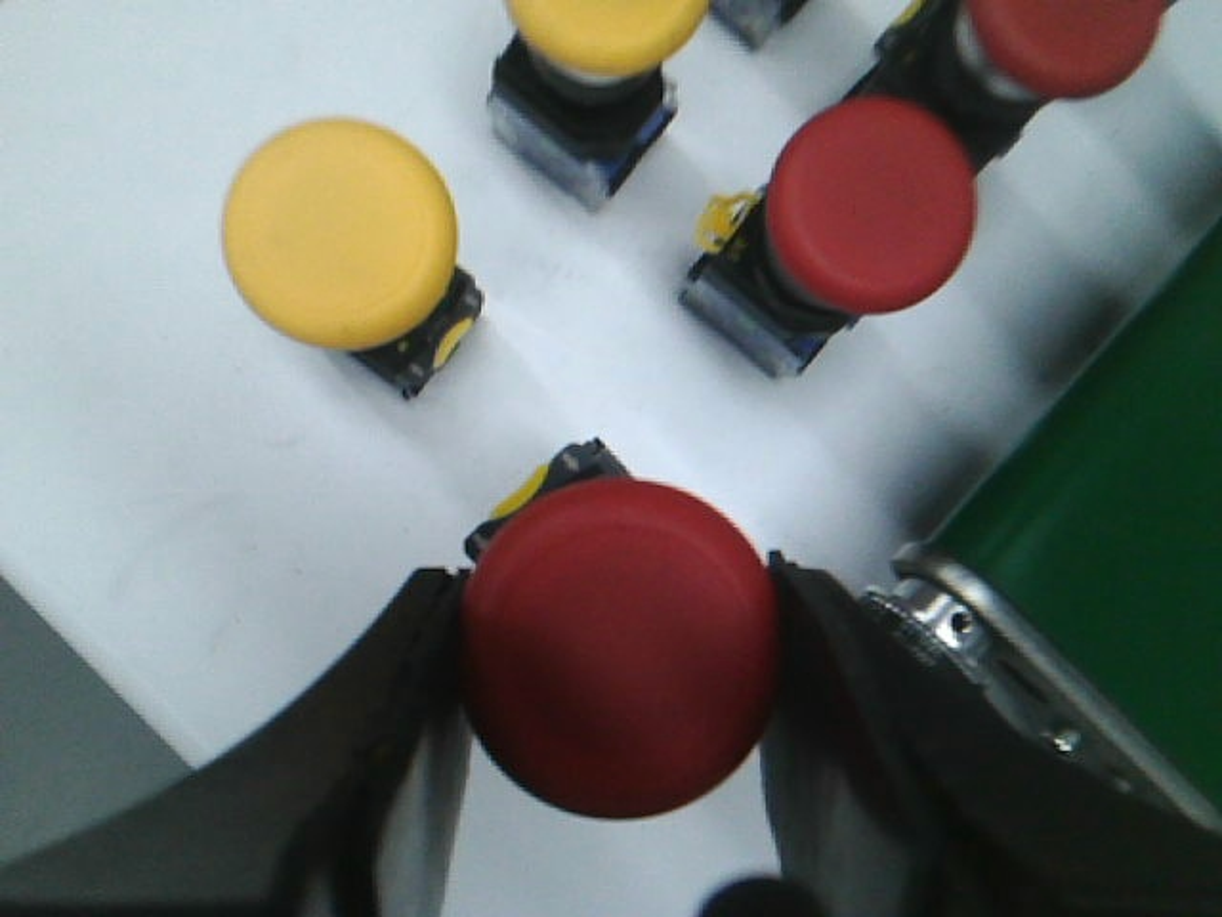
Confirm or deny: the red button at column 621, row 648 is wider than 6 centimeters. Reply YES or NO.
NO
Estimate the camera's range to the yellow button at column 340, row 224. Roughly is fine.
around 16 centimeters
What's the minimum gripper opening that fits around the yellow button at column 340, row 224? Roughly is fine.
around 4 centimeters
distance from the yellow button at column 340, row 224 to the red button at column 621, row 648? Roughly is fine.
around 9 centimeters
